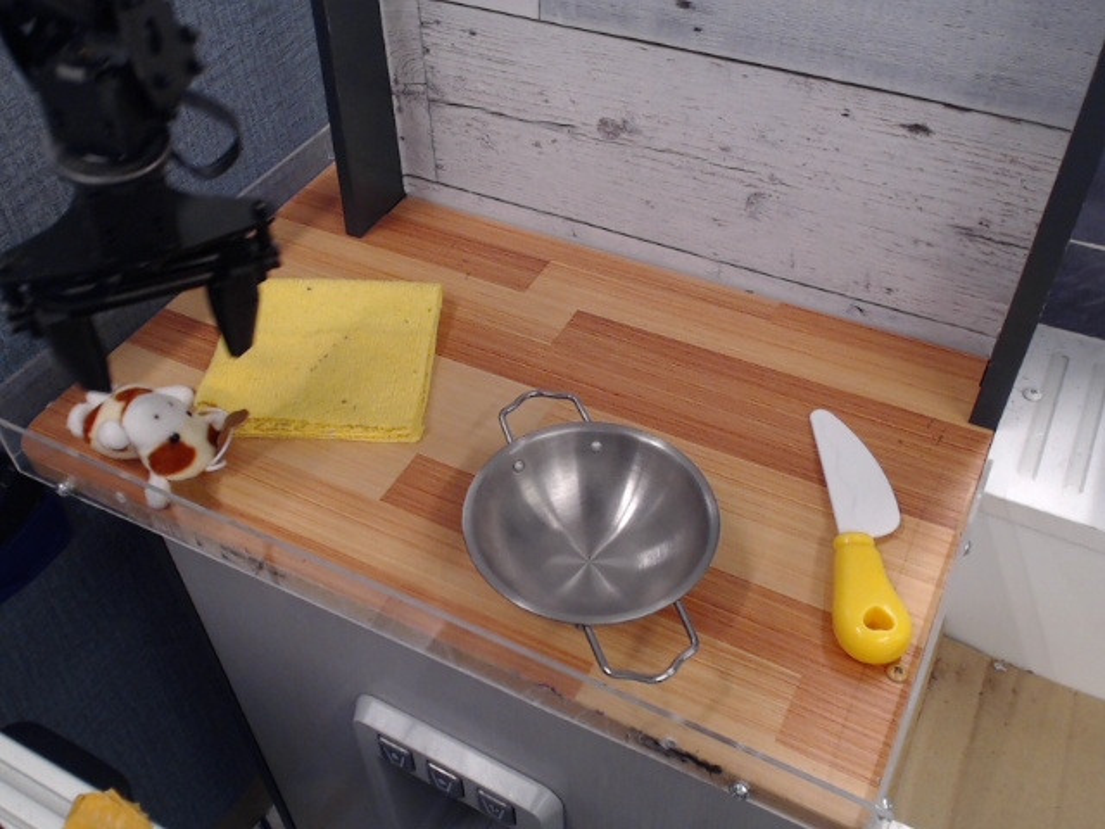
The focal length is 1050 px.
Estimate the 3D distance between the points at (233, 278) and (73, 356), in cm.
6.6
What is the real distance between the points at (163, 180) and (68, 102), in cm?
4.1
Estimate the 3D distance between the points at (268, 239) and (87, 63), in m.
0.11
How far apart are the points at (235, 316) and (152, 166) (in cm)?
8.6
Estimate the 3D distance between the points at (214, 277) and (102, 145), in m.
0.08
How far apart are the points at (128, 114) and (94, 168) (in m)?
0.02
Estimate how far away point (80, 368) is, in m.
0.40
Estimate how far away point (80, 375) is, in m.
0.41
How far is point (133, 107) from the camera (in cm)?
33.2
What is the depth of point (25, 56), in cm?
32.5
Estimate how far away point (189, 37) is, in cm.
34.5
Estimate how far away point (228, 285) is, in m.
0.41
